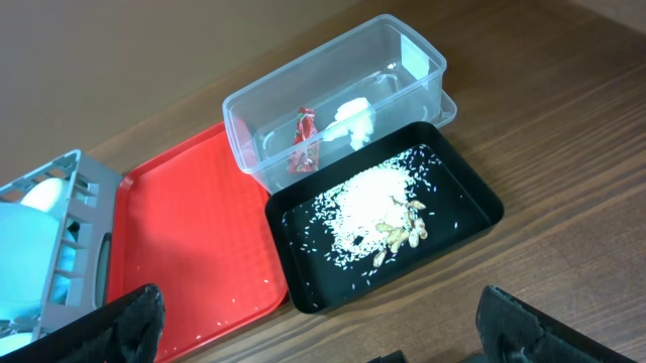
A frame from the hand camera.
Query: Find the distance between the red tray near (194, 246) and the camera.
Result: ~52.5 centimeters
Query: Quick one: is the black tray near (460, 201) under 23 centimeters wide? Write 1 for yes and 0 for no.
Result: 1
Query: What is the maximum extent of the black tray near (460, 201)?
Result: ~27.0 centimeters
Query: How far from the red tray near (194, 246) is the small red wrapper near (304, 157)?
Result: ~23.8 centimeters
Query: What distance is the black tray near (460, 201) from the camera at?
Result: ~42.2 centimeters
